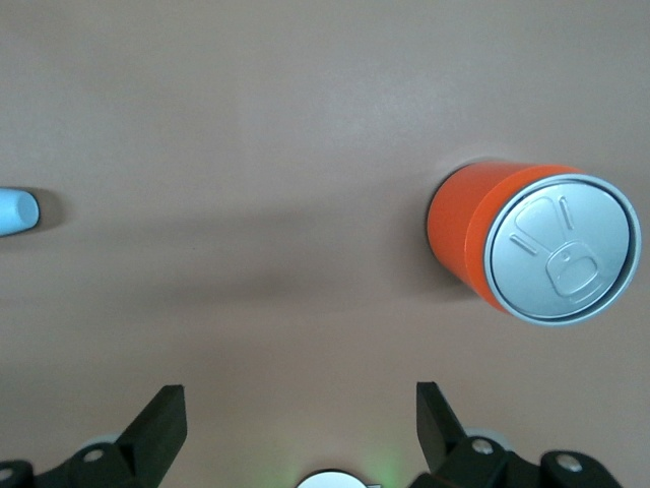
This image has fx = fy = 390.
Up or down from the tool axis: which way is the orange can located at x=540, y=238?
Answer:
Go up.
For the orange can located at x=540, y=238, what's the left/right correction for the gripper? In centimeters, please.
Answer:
I'd say 23.4 cm right.
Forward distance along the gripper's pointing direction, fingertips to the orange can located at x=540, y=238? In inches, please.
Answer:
9.6 in.
